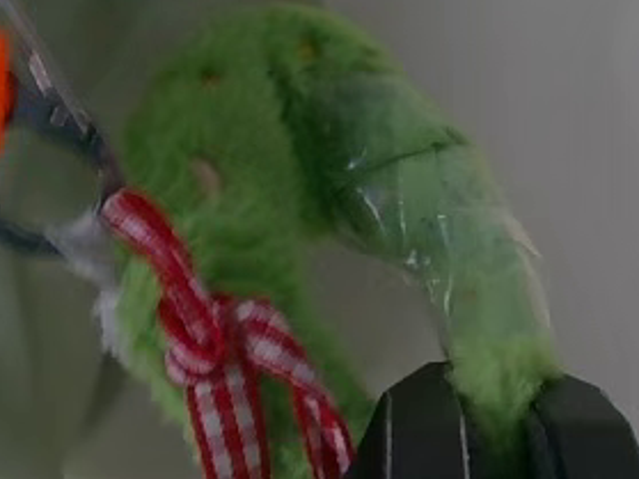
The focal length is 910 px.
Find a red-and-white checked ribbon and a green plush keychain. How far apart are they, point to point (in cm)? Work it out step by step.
Red-and-white checked ribbon: at (223, 338), depth ≈ 9.2 cm
Green plush keychain: at (278, 138), depth ≈ 10.5 cm
Offset across the image ≈ 2.3 cm
Depth offset = 10.5 - 9.2 = 1.3 cm
Straight-line distance = √(offset across the image² + depth offset²) = √(2.3² + 1.3²) = 2.6 cm
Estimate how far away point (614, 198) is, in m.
0.141
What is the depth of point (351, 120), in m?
0.108
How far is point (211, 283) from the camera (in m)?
0.095
